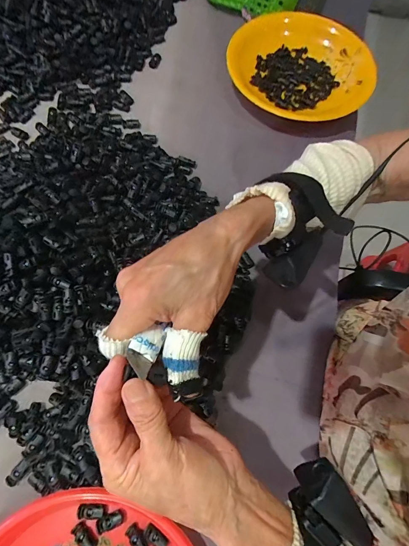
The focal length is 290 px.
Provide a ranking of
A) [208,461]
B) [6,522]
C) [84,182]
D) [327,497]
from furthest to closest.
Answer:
[84,182]
[6,522]
[327,497]
[208,461]

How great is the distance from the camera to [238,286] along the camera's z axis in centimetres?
39.2

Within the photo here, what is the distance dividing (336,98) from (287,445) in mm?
546

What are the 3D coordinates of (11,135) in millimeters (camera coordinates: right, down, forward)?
(-299, -212, 474)

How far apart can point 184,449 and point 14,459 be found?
0.869ft

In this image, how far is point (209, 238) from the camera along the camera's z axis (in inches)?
7.87

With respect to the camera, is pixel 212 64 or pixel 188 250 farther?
pixel 212 64

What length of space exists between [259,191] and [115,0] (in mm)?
553

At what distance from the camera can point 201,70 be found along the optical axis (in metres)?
0.54

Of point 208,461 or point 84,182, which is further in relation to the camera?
point 84,182

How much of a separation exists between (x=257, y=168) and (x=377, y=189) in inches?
11.94

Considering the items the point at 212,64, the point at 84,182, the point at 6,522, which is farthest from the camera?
the point at 212,64

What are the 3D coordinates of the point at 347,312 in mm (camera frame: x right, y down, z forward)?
(199, 56, 405)

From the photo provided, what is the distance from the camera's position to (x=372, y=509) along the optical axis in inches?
10.88

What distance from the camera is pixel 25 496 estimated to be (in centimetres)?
30.4

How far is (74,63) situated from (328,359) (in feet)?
2.00

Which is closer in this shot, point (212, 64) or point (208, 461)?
point (208, 461)

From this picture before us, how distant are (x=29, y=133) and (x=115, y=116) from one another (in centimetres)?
13.4

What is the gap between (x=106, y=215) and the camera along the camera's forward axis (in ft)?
1.35

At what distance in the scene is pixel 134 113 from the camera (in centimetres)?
50.5

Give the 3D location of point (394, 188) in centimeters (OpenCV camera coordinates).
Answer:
(18.1, -8.0, 28.2)

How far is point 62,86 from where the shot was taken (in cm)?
51.0

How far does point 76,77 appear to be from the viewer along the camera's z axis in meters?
0.51
